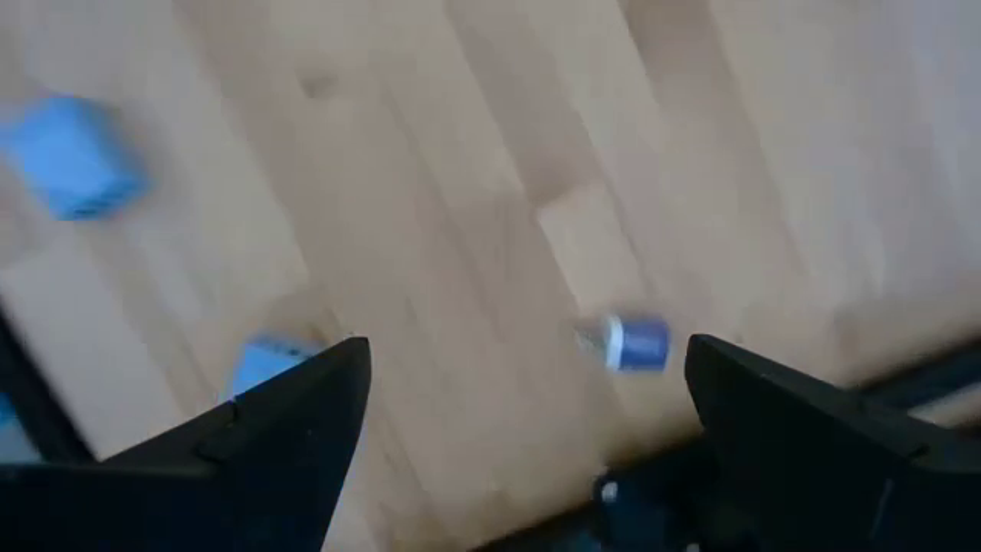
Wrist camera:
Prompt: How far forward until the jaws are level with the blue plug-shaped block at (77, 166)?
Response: 7.1 inches

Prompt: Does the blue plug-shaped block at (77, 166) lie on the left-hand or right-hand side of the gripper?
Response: left

